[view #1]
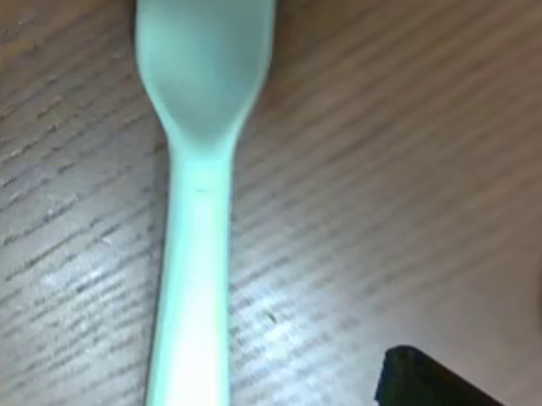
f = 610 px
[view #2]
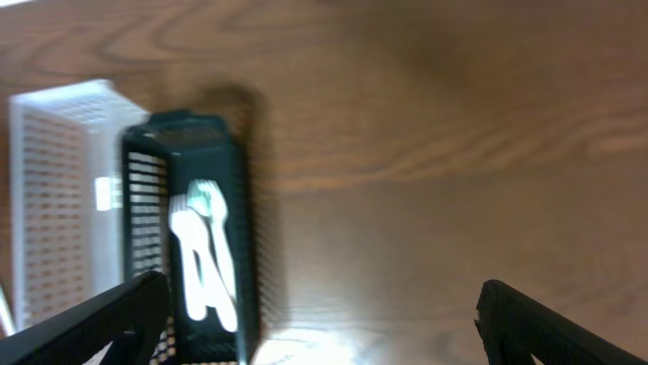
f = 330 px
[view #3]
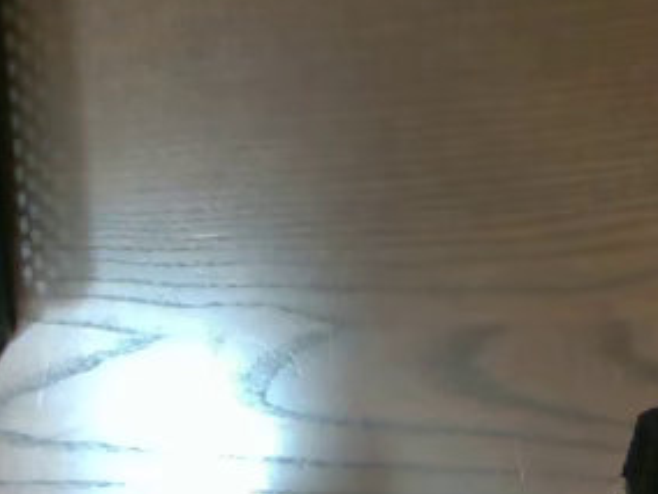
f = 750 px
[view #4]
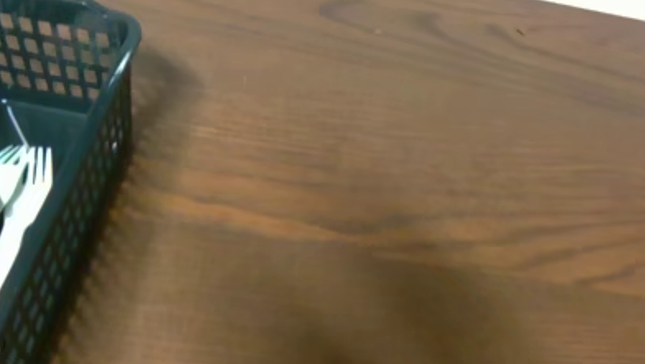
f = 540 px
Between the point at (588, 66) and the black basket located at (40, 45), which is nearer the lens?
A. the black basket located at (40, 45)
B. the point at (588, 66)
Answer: A
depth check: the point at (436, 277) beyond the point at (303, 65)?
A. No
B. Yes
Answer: A
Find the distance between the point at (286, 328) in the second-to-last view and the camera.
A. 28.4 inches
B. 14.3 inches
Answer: B
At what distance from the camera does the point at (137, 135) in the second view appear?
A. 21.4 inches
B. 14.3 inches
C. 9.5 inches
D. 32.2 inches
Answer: B
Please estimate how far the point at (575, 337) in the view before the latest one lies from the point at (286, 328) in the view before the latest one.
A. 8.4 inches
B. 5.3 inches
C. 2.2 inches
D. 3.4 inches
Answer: B
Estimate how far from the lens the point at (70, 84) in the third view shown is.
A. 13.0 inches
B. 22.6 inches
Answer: A
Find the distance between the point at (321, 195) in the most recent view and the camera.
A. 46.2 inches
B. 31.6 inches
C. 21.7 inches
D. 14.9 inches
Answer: D
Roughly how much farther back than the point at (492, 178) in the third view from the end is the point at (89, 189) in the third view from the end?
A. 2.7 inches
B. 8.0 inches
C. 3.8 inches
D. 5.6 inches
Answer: A
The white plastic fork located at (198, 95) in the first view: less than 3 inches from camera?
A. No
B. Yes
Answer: A
